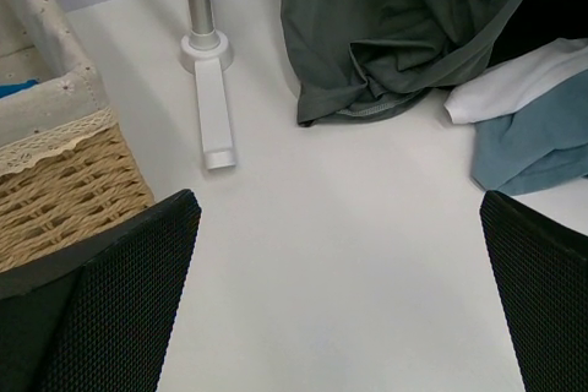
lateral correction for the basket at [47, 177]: left
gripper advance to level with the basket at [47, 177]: 0.103 meters
